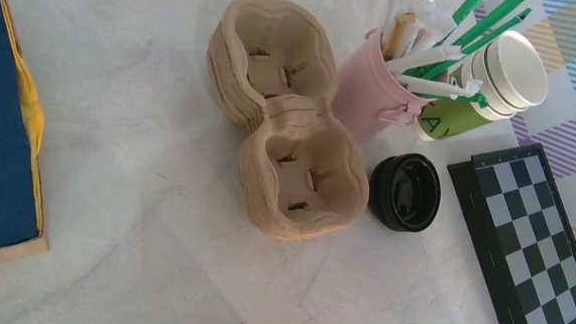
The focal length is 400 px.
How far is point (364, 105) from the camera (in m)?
0.414
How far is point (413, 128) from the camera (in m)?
0.540
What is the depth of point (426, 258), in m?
0.500
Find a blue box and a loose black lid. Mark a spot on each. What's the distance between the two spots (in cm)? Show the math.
Blue box: at (1, 120), depth: about 27.9 cm
Loose black lid: at (407, 190), depth: about 47.1 cm
Gap across the image: about 34.6 cm
Depth gap = 47.1 - 27.9 = 19.2 cm
Straight-line distance = sqrt(gap across the image^2 + depth gap^2) = sqrt(34.6^2 + 19.2^2) = 39.6 cm
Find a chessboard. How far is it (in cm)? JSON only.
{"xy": [535, 251], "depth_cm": 54.5}
